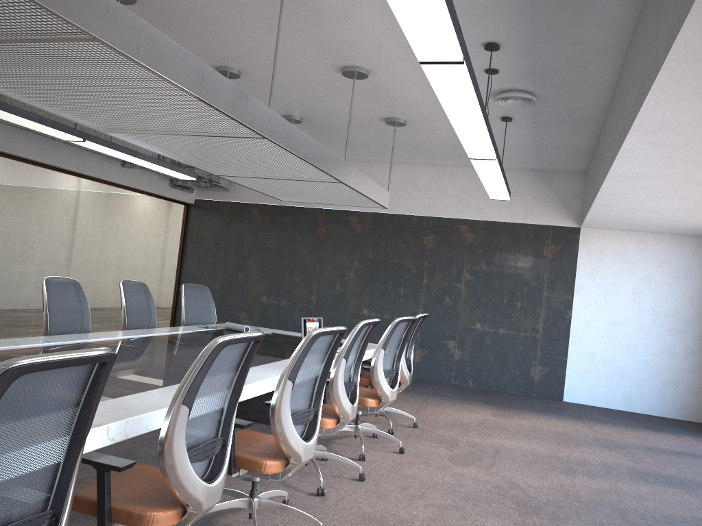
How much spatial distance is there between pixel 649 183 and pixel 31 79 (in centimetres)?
480

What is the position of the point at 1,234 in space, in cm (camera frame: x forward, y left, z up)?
(726, 418, 34)

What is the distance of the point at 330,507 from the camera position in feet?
12.3

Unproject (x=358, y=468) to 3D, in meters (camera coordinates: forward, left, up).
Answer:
(4.32, -0.06, -1.46)

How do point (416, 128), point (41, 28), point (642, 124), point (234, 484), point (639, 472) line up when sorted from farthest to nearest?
point (416, 128) → point (639, 472) → point (234, 484) → point (642, 124) → point (41, 28)

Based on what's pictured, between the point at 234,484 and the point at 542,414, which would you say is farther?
the point at 542,414

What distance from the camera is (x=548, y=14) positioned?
4116 mm

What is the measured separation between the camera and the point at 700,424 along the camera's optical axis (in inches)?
321

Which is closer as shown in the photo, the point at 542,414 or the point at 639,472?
the point at 639,472

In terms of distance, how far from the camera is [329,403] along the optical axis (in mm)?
6823

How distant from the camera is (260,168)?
5434mm

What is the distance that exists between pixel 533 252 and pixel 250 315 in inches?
187

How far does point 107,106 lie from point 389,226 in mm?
6362

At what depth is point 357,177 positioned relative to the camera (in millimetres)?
5976

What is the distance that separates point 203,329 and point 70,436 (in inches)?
173

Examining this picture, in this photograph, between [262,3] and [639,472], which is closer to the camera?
[262,3]

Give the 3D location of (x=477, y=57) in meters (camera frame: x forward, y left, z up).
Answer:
(5.02, -1.04, 1.70)

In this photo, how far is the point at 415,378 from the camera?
941 centimetres

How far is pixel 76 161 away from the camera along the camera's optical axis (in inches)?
320

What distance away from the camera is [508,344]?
9.09 meters

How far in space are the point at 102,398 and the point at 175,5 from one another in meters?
3.20

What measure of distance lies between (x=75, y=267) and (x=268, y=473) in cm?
646

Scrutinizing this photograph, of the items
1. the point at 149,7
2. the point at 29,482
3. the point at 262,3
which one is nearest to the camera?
the point at 29,482
